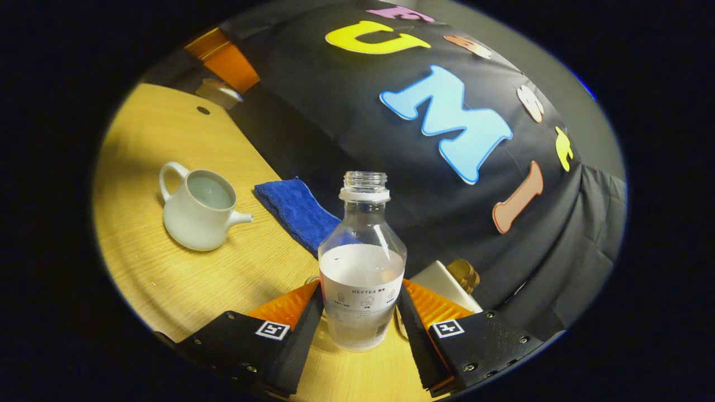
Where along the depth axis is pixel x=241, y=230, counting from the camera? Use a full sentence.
The camera is separated from pixel x=241, y=230 by 8.8 inches.

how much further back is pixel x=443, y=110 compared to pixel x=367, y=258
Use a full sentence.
Measured from the camera, pixel x=443, y=110 sits behind pixel x=367, y=258 by 11.0 inches.

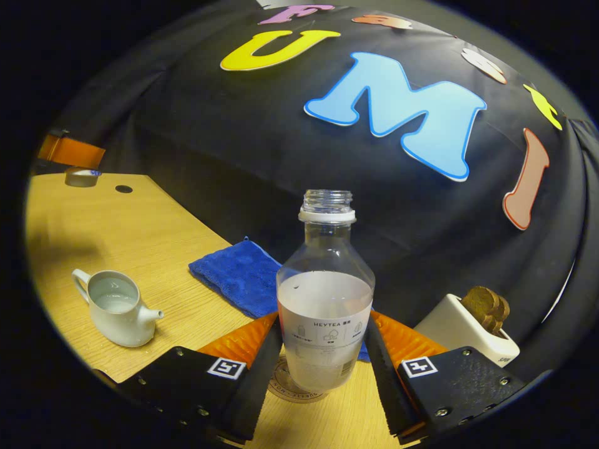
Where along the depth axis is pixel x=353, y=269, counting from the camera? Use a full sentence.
The camera is separated from pixel x=353, y=269 by 3.7 inches.

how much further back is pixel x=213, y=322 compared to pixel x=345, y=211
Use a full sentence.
Measured from the camera, pixel x=213, y=322 sits behind pixel x=345, y=211 by 4.9 inches.

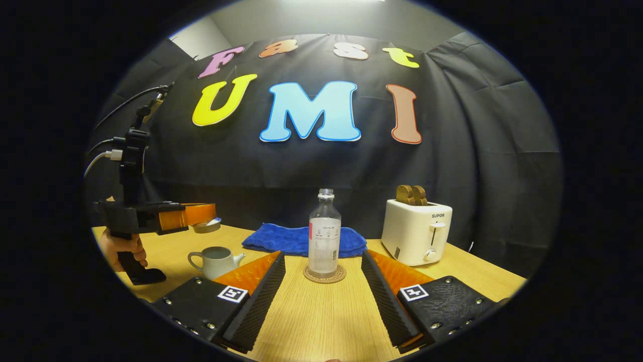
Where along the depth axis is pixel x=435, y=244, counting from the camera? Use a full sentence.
The camera is separated from pixel x=435, y=244 by 10.4 inches.

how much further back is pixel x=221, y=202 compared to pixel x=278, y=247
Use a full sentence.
Measured from the camera, pixel x=221, y=202 sits behind pixel x=278, y=247 by 6.0 inches.

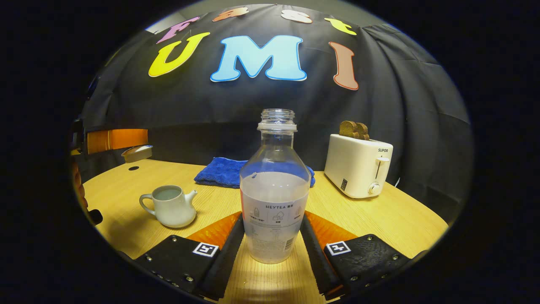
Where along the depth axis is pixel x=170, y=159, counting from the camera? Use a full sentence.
The camera is separated from pixel x=170, y=159 by 18.7 inches.

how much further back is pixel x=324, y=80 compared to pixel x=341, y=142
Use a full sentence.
Measured from the camera, pixel x=324, y=80 sits behind pixel x=341, y=142 by 2.9 inches.

